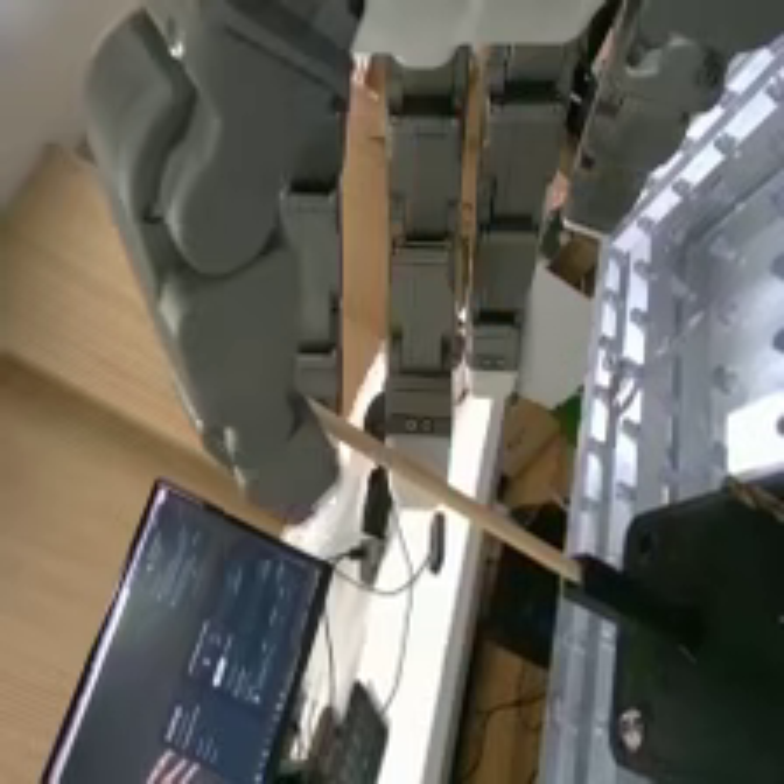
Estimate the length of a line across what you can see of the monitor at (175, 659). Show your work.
Actual span ≈ 31.7 cm
Endpoints: (102, 631), (292, 704)
Span in the image = √((292 - 102)² + (704 - 631)²) = 204 px
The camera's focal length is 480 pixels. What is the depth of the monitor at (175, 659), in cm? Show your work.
Distance = focal length · actual span / span in the image = 480 · 31.7 / 204 = 74.6 cm
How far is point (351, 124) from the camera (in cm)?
331.7
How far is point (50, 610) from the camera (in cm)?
217.4
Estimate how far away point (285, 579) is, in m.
0.805
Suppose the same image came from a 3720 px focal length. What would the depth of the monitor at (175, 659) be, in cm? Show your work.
Distance = focal length · actual span / span in the image = 3720 · 31.7 / 204 = 578.1 cm
